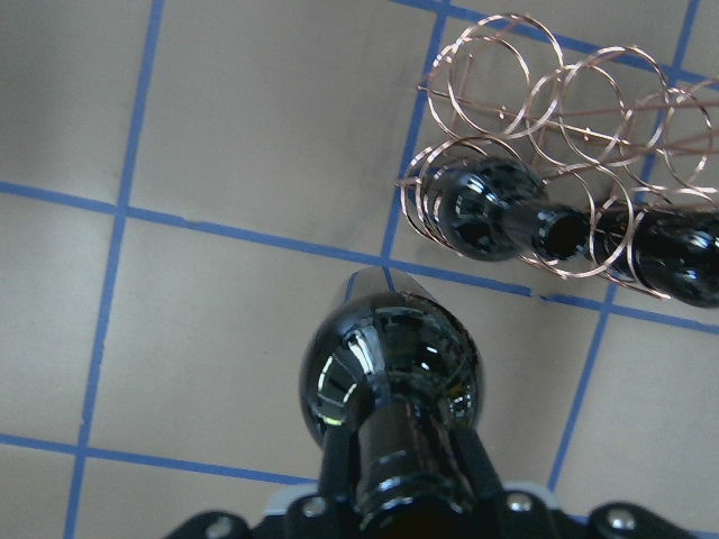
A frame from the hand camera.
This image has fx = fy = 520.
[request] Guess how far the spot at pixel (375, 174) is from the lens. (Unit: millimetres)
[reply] I'd estimate 487mm.
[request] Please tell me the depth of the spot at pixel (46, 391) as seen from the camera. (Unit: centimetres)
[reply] Roughly 48.9cm.
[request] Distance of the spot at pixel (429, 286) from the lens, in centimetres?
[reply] Roughly 51.1cm from the viewpoint.
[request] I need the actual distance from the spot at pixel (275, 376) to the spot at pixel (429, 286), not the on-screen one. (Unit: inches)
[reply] About 6.9in, straight-line.
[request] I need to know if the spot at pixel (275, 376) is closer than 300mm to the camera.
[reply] No.
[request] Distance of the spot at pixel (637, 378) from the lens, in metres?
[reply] 0.552m or so.
